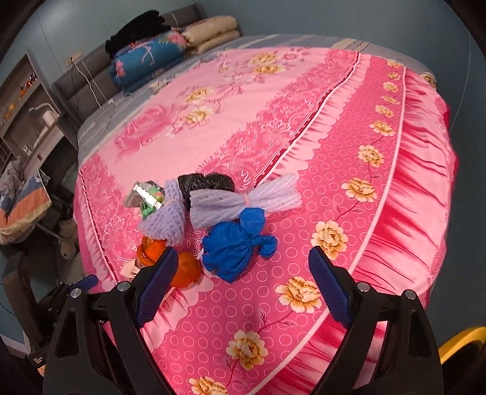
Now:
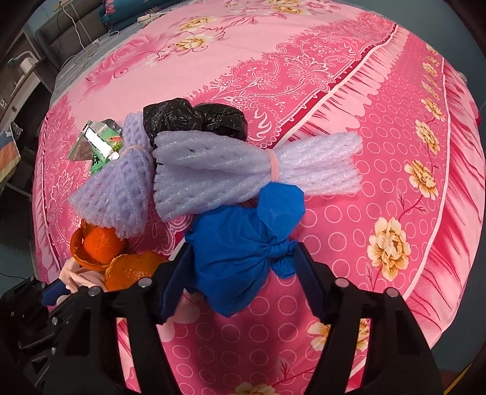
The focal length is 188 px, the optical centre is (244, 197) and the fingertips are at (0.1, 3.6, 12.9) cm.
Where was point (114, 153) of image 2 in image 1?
[157, 202]
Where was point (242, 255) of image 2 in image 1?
[236, 245]
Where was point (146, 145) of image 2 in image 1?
[180, 199]
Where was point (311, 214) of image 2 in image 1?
[272, 225]
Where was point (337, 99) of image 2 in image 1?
[294, 151]
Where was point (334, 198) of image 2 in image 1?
[287, 215]
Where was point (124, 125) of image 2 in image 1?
[165, 186]
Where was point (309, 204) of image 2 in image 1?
[272, 220]
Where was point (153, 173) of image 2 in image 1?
[186, 213]
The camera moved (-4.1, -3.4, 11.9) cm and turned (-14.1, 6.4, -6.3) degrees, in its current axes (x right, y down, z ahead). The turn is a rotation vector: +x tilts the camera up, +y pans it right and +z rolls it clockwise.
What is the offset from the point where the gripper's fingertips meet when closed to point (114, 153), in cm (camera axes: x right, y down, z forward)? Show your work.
Match in image 1: (157, 202)
Lens distortion: too large to triangulate
Estimated depth ≈ 16.7 cm
Right of the camera ≈ -14.4 cm
Down from the camera ≈ -4.9 cm
Offset = (right, down, depth) - fingertips = (-14.4, -4.9, 16.7) - (0.1, 3.6, 12.9) = (-14.5, -8.5, 3.8) cm
Would closing now pinch that exact spot? no
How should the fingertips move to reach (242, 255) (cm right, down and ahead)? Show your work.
Match in image 1: (236, 245)
Lens distortion: small
Corrected for the turn = (236, 245) rotated by (14.1, -6.4, 6.3) degrees = (213, 196)
Disparity in y = 196 - 255 = -59 px
Pixels from centre = 196 - 197 = -1 px
Depth = (focal length * move down - pixels from centre * move ahead) / disparity = (188 * (-3.4) - (-1) * 11.9) / (-59) = (-639.2 - (-11.9)) / (-59) = -627.3 / (-59) = 10.6 cm
Right of the camera = (x - centre x) * depth / focal length = (242 - 244) * 10.6 / 188 = -0.1 cm
Down from the camera = (y - centre y) * depth / focal length = (255 - 197) * 10.6 / 188 = 3.3 cm
Offset = (right, down, depth) - fingertips = (-0.1, 3.3, 10.6) - (0.1, 3.6, 12.9) = (-0.2, -0.3, -2.3) cm
Would closing now pinch that exact spot? yes
